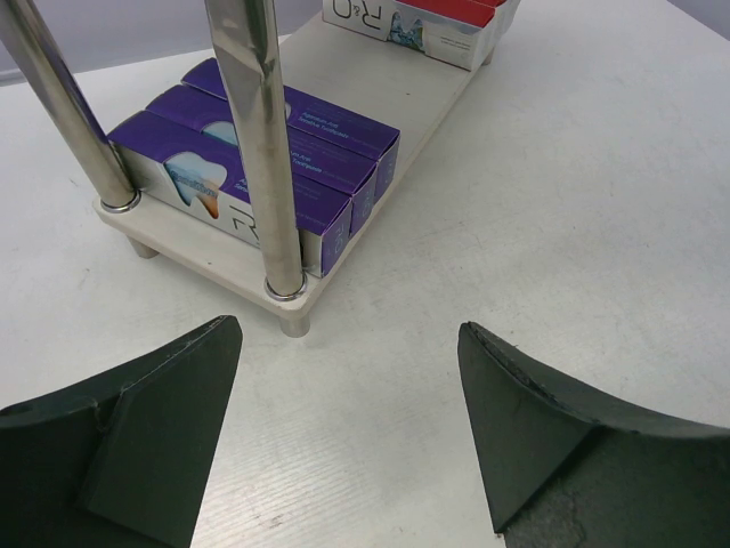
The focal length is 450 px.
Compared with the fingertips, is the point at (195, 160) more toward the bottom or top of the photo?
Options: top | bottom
top
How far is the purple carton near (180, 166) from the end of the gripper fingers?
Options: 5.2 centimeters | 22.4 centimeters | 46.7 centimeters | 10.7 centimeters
22.4 centimeters
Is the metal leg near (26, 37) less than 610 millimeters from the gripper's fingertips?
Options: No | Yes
Yes
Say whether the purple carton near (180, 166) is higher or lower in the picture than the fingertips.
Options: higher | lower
higher
